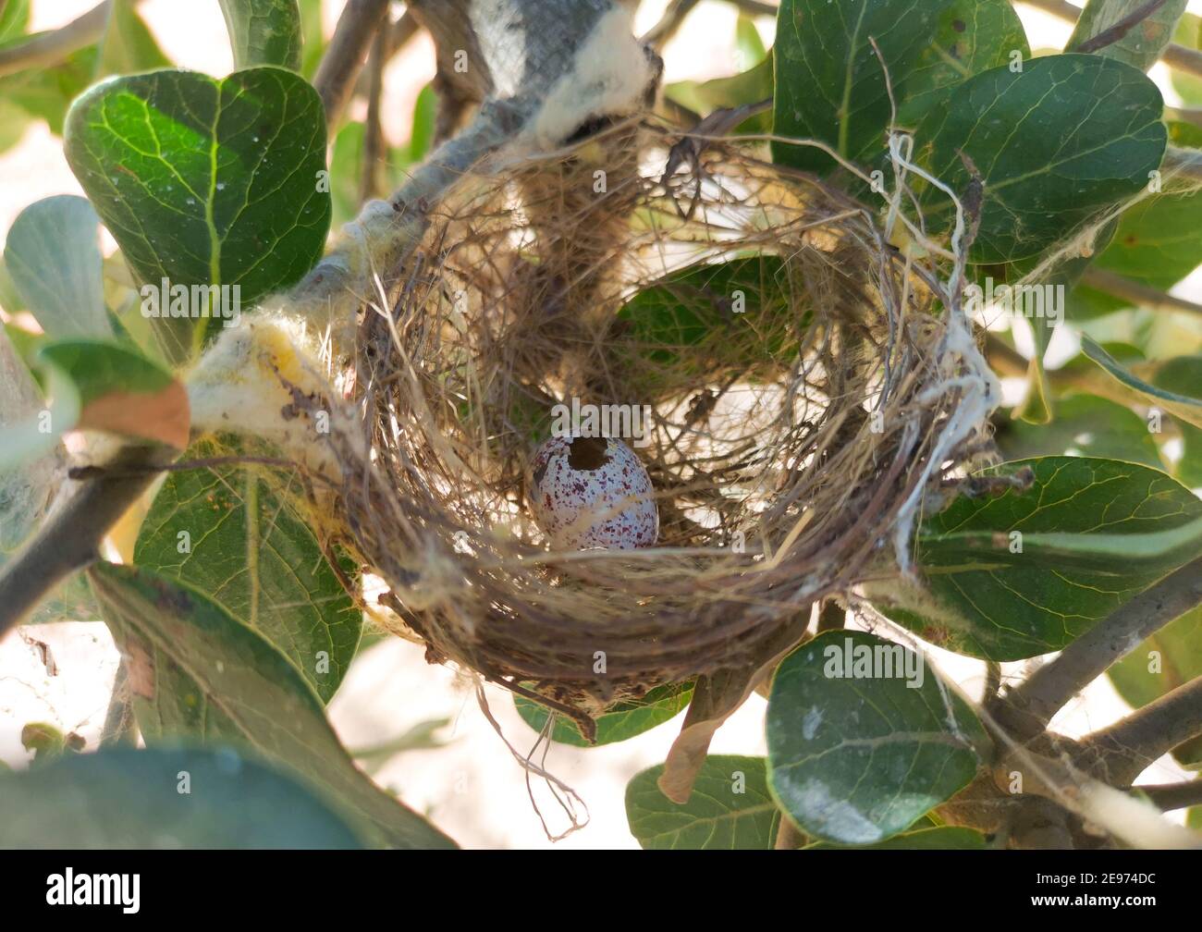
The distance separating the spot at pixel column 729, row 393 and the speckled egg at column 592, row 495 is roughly 23 millimeters.
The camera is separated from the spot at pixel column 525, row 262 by 173 millimeters.
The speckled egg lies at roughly 172 millimeters from the camera.
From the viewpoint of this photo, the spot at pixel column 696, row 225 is 167 millimeters away.
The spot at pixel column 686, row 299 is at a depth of 173 millimeters.
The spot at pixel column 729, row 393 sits 183 millimeters from the camera.
